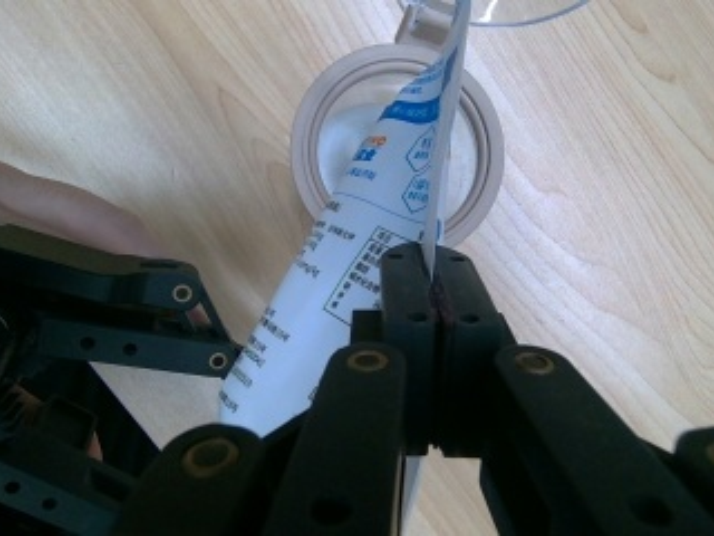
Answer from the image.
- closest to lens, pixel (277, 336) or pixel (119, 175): pixel (277, 336)
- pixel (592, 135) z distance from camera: 27.5 cm
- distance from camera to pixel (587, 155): 27.6 cm
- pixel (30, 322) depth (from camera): 12.7 cm
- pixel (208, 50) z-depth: 25.6 cm
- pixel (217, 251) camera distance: 26.3 cm
